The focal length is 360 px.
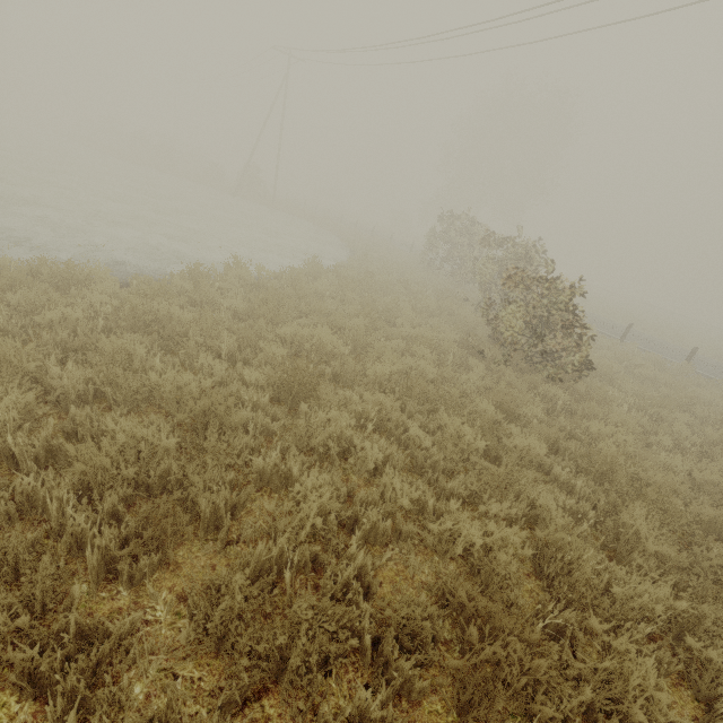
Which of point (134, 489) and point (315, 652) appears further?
point (134, 489)

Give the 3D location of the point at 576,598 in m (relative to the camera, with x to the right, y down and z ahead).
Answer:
(1.85, 2.04, 3.12)

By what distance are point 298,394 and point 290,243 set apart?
16.2 metres

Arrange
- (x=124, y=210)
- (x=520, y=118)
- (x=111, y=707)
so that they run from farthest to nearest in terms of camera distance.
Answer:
(x=520, y=118)
(x=124, y=210)
(x=111, y=707)

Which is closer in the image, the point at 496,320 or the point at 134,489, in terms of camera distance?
the point at 134,489

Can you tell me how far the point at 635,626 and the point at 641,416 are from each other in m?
6.03

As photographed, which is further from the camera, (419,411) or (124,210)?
(124,210)

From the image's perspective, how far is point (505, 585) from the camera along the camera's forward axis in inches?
122

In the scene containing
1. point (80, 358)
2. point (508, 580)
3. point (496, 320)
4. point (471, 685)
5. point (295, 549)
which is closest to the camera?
point (471, 685)

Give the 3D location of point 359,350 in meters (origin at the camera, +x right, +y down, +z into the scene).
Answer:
(-0.03, -0.22, 7.43)

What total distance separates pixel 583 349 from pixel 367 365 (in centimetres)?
515

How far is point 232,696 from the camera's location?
204cm

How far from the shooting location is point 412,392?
5.69m

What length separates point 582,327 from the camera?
7.25 metres

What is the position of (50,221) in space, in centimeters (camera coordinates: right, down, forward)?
(-928, -416, 1077)

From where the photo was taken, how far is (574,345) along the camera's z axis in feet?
25.6

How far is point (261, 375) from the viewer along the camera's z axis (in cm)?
512

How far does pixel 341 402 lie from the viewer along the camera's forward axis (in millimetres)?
5020

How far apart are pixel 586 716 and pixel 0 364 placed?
6.30m

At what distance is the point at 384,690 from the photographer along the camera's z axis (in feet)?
7.39

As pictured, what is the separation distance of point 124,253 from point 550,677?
11.8 meters

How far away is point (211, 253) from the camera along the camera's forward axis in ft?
41.4
